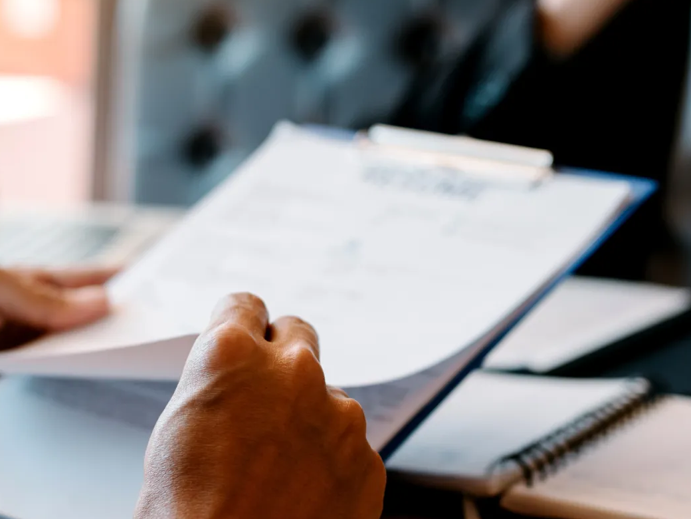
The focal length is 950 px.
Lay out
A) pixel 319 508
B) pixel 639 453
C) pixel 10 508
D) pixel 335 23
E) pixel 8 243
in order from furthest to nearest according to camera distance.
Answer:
pixel 335 23
pixel 8 243
pixel 639 453
pixel 10 508
pixel 319 508

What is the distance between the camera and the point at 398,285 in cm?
51

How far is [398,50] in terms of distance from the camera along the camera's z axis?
1.46 metres

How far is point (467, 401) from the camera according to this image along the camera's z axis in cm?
58

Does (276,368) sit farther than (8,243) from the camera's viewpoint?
No

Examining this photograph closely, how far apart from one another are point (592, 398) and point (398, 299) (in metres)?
0.17

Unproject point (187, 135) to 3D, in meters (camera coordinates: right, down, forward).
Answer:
(-0.27, -0.21, 1.59)

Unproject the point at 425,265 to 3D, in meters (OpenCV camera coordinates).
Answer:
(0.04, 0.00, 0.52)

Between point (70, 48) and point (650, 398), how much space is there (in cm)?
413

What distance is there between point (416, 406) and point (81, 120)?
75.2 inches

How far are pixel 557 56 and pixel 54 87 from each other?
3515mm

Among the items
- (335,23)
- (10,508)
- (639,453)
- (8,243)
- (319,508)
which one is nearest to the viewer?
(319,508)

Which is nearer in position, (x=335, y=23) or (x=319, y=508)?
(x=319, y=508)

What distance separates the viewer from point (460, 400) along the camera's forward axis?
585mm

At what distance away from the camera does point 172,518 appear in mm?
336

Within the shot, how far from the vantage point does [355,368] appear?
43cm

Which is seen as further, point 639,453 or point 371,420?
point 639,453

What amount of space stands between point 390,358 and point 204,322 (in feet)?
0.36

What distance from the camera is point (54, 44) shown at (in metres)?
4.26

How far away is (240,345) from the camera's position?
1.18 feet

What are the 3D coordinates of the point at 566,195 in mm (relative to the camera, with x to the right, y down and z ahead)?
(127, -37, 554)

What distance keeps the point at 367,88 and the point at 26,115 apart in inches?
111

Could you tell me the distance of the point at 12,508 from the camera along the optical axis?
1.44ft
